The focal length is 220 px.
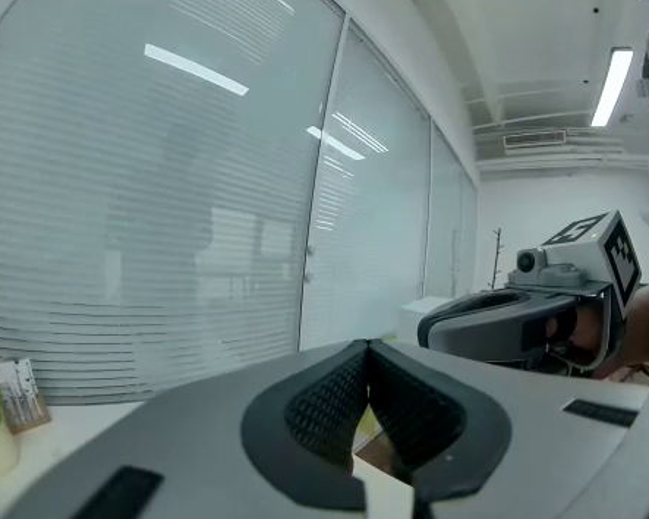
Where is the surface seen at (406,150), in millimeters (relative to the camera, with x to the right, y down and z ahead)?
(486, -666, 1179)

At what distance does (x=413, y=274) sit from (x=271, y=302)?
98.4 cm

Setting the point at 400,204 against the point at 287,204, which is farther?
the point at 400,204

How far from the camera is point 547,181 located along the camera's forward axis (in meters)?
2.163

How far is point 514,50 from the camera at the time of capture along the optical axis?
112.1 cm

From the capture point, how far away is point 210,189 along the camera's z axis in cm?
55.0

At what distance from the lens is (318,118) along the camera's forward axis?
73.0 centimetres

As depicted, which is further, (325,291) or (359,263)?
(359,263)

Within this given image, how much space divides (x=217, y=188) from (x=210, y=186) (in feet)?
0.067

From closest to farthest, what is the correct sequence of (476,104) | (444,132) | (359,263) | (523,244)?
(359,263) < (444,132) < (476,104) < (523,244)

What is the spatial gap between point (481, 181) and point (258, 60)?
3604 millimetres

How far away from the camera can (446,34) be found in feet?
4.405

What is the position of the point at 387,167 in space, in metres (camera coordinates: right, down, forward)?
(0.321, -0.480, 1.059)

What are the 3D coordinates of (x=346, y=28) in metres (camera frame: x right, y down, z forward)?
(0.051, -1.073, 0.715)

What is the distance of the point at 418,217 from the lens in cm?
134.8

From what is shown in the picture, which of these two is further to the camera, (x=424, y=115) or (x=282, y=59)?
(x=424, y=115)

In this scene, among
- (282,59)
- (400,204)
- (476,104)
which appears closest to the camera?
(282,59)

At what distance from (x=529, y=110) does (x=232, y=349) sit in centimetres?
396.4

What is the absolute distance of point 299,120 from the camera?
0.684 meters

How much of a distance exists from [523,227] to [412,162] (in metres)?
2.624

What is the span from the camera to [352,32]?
768mm

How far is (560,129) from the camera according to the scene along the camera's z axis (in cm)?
152.9

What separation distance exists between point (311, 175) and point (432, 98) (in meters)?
1.531
